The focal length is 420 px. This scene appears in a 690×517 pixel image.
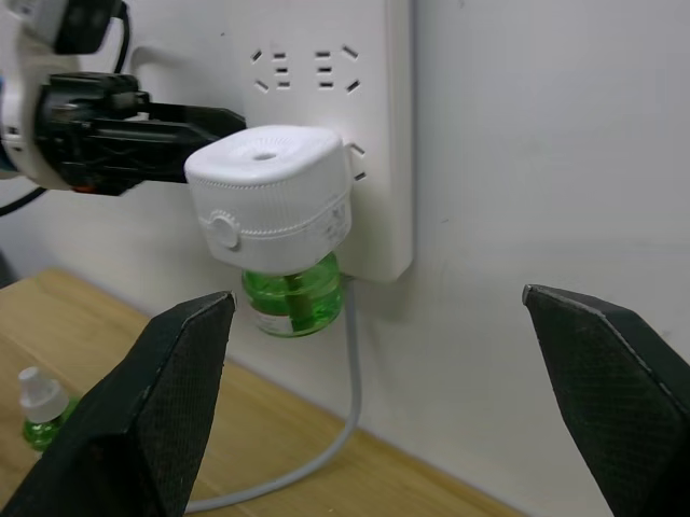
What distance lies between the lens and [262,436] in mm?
357

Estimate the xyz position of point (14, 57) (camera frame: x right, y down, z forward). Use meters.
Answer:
(-0.150, -0.092, 0.188)

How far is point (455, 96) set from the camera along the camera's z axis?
0.18 meters

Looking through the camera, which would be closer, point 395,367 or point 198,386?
point 198,386

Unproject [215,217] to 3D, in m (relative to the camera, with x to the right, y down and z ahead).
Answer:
(-0.045, -0.015, 0.148)

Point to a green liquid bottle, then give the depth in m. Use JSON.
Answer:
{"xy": [292, 301], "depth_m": 0.175}

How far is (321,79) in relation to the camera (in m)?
0.18

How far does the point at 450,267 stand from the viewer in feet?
0.74

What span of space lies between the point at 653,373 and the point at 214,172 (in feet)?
0.42

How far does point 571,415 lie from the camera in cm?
8.4

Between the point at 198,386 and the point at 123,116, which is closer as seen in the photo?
the point at 198,386

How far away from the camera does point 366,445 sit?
348mm

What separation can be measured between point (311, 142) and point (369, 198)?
0.153ft

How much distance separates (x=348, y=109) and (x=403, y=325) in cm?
14.2

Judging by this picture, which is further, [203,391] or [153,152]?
[153,152]

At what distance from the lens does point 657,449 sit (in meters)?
0.06

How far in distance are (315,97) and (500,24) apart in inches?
3.16

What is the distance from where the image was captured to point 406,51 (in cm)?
16.7
